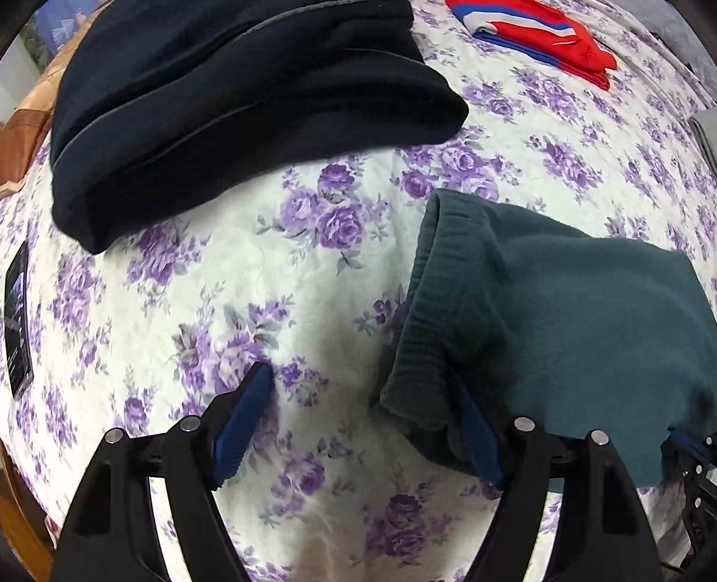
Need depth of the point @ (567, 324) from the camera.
11.0 cm

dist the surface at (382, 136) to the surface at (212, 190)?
9.3 cm

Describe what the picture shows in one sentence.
Black gripper fingers with blue pads reach over a white sheet with purple flowers, where a dark green garment, a folded black garment and a red, white and blue cloth are lying.

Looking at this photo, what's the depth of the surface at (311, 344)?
11.5 cm

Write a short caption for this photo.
Robot gripper handling clothes on floral fabric

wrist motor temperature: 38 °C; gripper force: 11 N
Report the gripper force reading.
11 N

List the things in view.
Gripper fingers, green garment, black garment, red, white and blue cloth, floral sheet, dark phone-like object

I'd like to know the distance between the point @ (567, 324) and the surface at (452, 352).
6.5 cm

